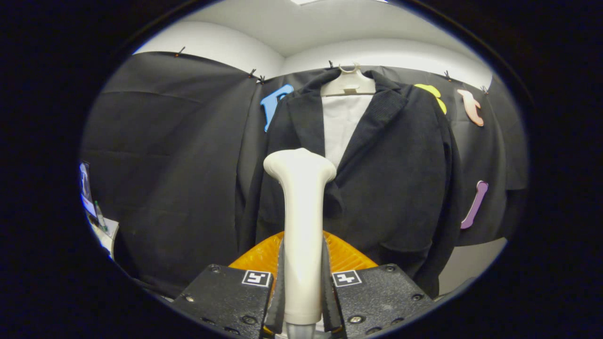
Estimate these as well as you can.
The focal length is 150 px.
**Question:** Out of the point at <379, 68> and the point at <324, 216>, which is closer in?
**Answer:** The point at <324, 216>.

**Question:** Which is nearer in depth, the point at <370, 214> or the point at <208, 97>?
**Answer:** The point at <370, 214>.

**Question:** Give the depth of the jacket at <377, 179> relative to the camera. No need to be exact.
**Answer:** 0.22 meters.

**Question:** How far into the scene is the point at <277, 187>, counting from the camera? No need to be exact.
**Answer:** 0.30 meters.

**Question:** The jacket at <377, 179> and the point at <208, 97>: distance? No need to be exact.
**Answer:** 1.00 meters.

